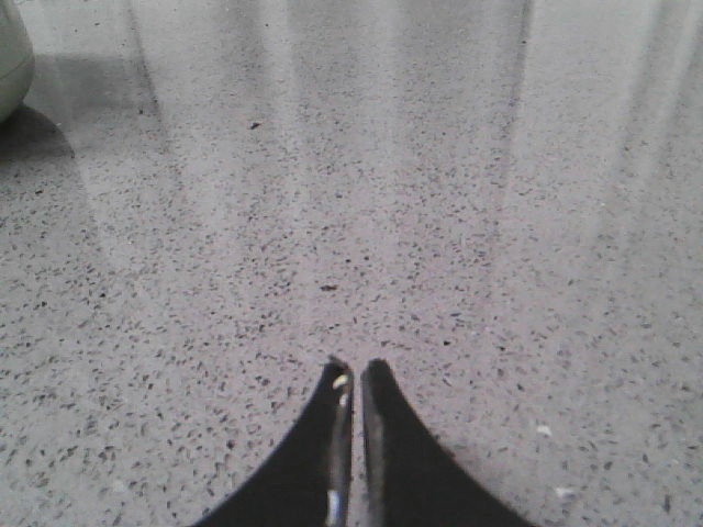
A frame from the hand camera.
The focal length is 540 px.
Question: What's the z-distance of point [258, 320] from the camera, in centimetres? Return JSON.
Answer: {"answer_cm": 19.2}

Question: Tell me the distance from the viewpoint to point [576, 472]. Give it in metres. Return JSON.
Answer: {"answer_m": 0.143}

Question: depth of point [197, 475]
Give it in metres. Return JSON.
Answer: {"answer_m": 0.146}

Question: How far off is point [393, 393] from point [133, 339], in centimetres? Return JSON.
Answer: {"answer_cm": 12.2}

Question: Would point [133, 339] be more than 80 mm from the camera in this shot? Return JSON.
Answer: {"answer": true}

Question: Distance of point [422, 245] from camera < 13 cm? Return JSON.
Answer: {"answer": false}

